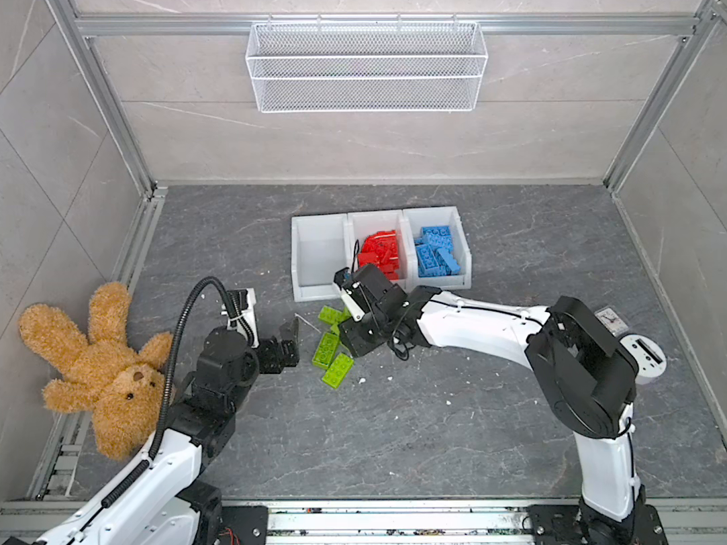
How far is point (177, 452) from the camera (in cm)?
57.0
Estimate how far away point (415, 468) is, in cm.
81.3
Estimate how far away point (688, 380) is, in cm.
91.4
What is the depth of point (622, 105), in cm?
110.6
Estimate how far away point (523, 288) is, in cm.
105.0
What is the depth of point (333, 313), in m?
0.989
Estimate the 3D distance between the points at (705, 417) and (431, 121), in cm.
77.4
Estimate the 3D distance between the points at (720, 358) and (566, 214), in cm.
41.9
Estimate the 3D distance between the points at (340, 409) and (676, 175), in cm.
85.2
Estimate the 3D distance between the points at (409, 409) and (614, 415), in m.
0.426
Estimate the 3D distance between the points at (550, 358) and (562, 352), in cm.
1.8
